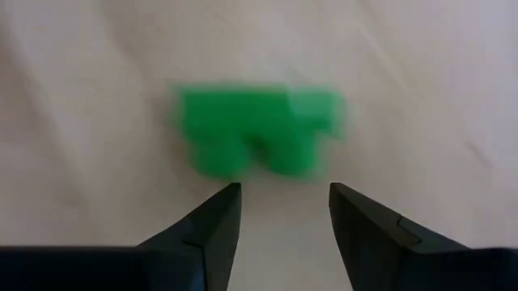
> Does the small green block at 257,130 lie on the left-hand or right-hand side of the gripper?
left
